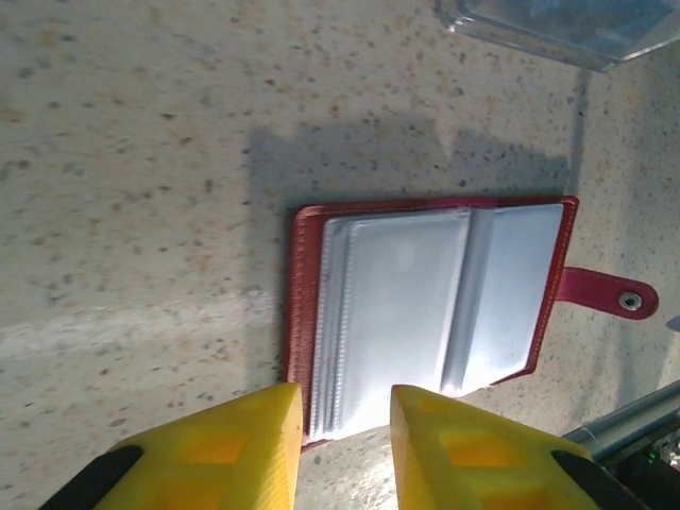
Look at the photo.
Now find how far the spot at <306, 459> is from the spot at <45, 412>. In centimetres, please.
Answer:
10.4
Work out which of the spot at <306, 459> and the spot at <334, 112> is closer to the camera.
Answer:
spot at <334, 112>
How far does the spot at <336, 452> lie from the point of view of this shot (centimetres)?
Answer:
19.0
How far is it from the spot at <334, 112> over to the spot at <163, 106> (centimetres)?
Answer:
5.2
Is the spot at <213, 235> less than 8.7 centimetres away from where the picture was taken? (yes/no)
Answer:
no
Give me the range from the camera to the spot at <45, 412>. In centimetres, please.
Answer:
12.1
Say the depth of the spot at <550, 20>. In centimetres, please.
Answer:
15.6
Looking at this photo, what's the depth of the spot at <163, 106> (centimetres)?
Answer:
11.1
